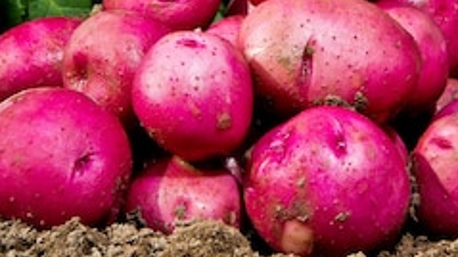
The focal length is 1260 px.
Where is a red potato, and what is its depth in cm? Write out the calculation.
Location: (328, 54)
Edges: (240, 35), (418, 73)
Size in the image = sqrt((418 - 240)^2 + (73 - 35)^2) = 182 px
True size ≈ 7.8 cm
Distance from the camera = focal length * true size / size in the image = 1260 * 7.8 / 182 = 54.0 cm
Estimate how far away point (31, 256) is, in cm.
49.7
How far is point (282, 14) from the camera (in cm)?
54.8
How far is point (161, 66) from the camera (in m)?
0.53
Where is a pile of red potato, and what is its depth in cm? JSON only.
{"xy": [282, 98], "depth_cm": 54.9}
